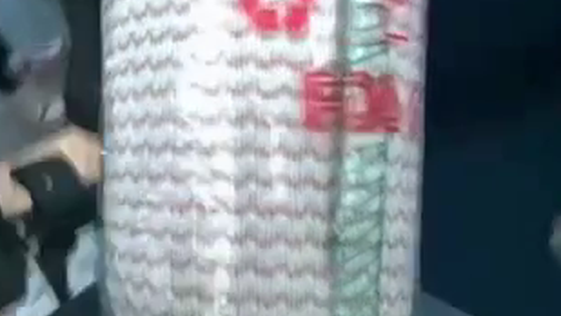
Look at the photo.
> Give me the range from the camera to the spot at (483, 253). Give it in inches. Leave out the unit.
16.7
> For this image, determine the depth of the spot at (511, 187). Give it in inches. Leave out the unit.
17.5
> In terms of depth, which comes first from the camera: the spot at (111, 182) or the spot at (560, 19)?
spot at (111, 182)
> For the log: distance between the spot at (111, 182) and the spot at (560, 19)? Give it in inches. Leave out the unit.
16.8
